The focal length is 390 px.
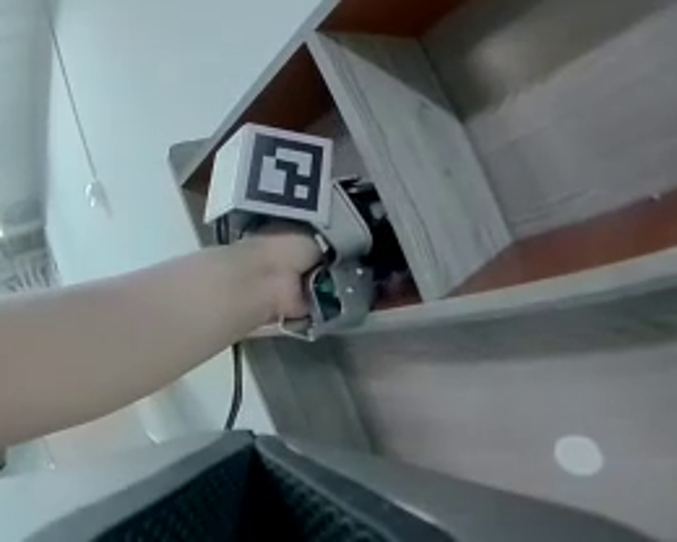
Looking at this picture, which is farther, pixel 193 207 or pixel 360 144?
pixel 193 207

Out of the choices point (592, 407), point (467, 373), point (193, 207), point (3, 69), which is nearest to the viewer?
point (592, 407)

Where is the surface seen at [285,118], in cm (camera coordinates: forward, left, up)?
(39.8, 5.4, 16.3)

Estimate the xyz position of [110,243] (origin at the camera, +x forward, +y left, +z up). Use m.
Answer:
(1.403, 0.909, 0.097)

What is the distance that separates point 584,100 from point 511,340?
0.223 metres

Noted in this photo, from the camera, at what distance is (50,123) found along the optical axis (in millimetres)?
1716

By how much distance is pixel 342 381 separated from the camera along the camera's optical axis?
1.864ft

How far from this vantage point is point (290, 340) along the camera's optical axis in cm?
52.9

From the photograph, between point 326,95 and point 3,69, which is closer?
point 326,95

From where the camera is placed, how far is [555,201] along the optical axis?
30.7 centimetres

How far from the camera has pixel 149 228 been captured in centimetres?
102.6

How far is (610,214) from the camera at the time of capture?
0.887ft

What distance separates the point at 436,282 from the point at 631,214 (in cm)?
14.5

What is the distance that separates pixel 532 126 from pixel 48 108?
2.354m

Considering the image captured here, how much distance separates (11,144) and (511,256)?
3.584 m

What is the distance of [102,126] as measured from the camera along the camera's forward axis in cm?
107.8

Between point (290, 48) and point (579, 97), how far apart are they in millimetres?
222

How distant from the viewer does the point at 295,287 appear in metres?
0.295

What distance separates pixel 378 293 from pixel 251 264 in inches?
4.17

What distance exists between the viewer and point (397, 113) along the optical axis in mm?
278

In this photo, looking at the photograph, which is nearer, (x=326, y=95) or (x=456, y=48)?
(x=456, y=48)

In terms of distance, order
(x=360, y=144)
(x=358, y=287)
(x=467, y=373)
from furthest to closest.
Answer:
1. (x=467, y=373)
2. (x=358, y=287)
3. (x=360, y=144)

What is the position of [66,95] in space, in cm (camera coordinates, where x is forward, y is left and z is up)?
(133.0, 115.8, 75.2)
